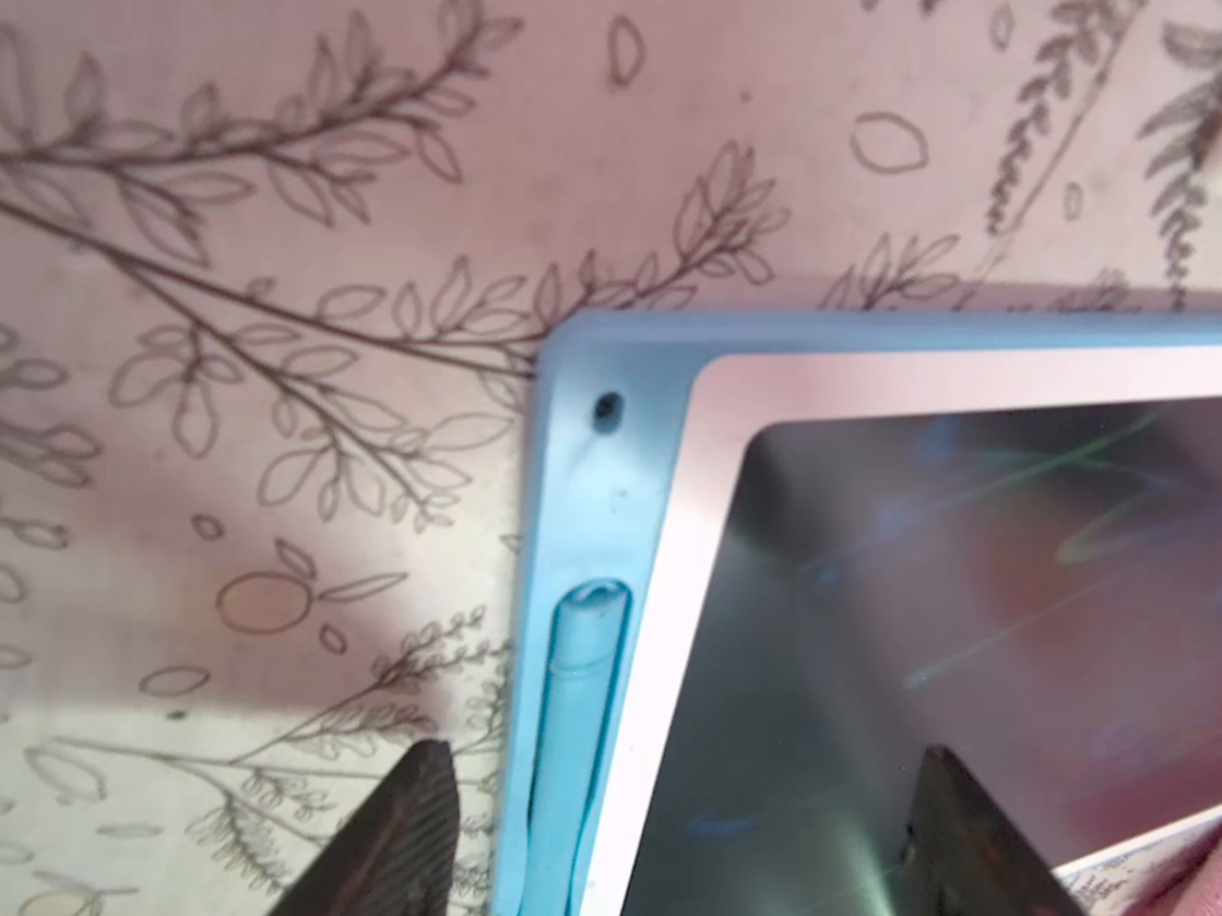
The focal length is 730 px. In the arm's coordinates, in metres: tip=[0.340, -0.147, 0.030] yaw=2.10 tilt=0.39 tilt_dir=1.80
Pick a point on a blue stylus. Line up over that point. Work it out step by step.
Blue stylus: pixel (580, 699)
Going straight down, the gripper lands at: (670, 676)
Error right in the picture ≈ -0.013 m
Error up in the picture ≈ 0.002 m
Picture right, in the arm's axes = (cos(yaw), sin(yaw)) = (cos(2.10), sin(2.10)) = (-0.505, 0.863)
Picture up, in the arm's axes = (-sin(yaw), cos(yaw)) = (-0.863, -0.505)
Move = error right × picture right + error up × picture up = -0.013 × (-0.505, 0.863) + 0.002 × (-0.863, -0.505) = (0.005, -0.012) m
New position = tip + move = (0.340, -0.147) + (0.005, -0.012) = (0.345, -0.159) m
Distance to move = √(0.005² + (-0.012)²) = 0.013 m
Lined up before moving (within 0.02 m)? 0.013 < 0.02, so yes
